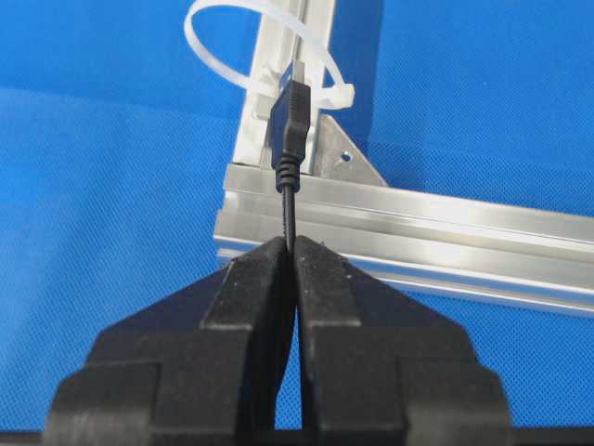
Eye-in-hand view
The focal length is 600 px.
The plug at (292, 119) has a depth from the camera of 7 in.
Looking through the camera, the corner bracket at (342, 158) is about 9 in away.
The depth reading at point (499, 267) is 8 in.
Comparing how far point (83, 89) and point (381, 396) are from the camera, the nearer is point (381, 396).
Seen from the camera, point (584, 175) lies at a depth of 10 in.
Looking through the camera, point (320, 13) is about 10 in away.
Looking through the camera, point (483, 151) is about 10 in away.
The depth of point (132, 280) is 9 in.
